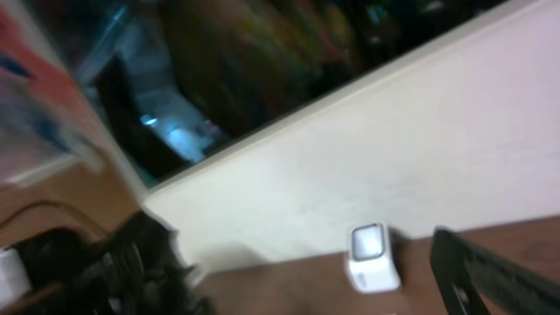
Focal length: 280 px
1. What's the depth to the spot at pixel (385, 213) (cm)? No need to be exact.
65
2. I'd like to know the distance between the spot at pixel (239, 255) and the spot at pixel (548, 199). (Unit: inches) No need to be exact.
31
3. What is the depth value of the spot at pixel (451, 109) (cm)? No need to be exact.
51
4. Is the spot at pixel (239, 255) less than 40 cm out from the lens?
no
